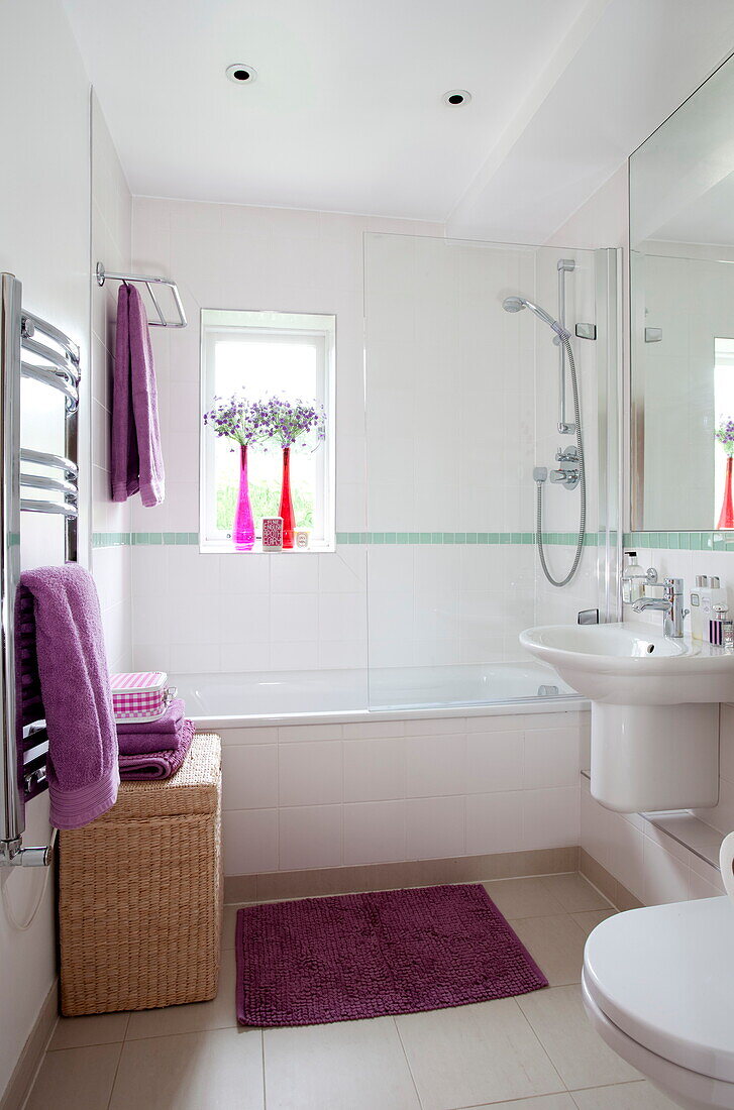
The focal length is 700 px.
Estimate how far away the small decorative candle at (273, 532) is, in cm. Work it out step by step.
Opposite edges: (272, 517), (272, 551)
Actual size ≈ 15.3 cm
Size in pixels = 551 - 517 = 34 px
Depth = focal length * actual size / size in pixels = 700 * 15.3 / 34 = 315.0 cm
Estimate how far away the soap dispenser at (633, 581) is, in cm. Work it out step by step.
Opposite edges: (632, 550), (632, 605)
Actual size ≈ 17.8 cm
Size in pixels = 605 - 550 = 55 px
Depth = focal length * actual size / size in pixels = 700 * 17.8 / 55 = 226.5 cm
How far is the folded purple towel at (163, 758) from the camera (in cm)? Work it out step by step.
Opposite edges: (120, 776), (194, 734)
Actual size ≈ 22.0 cm
Size in pixels = sqrt((194 - 120)^2 + (776 - 734)^2) = 85 px
Depth = focal length * actual size / size in pixels = 700 * 22.0 / 85 = 181.2 cm
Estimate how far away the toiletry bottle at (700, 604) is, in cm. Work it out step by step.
Opposite edges: (699, 575), (700, 642)
Actual size ≈ 18.4 cm
Size in pixels = sqrt((700 - 699)^2 + (642 - 575)^2) = 67 px
Depth = focal length * actual size / size in pixels = 700 * 18.4 / 67 = 192.2 cm
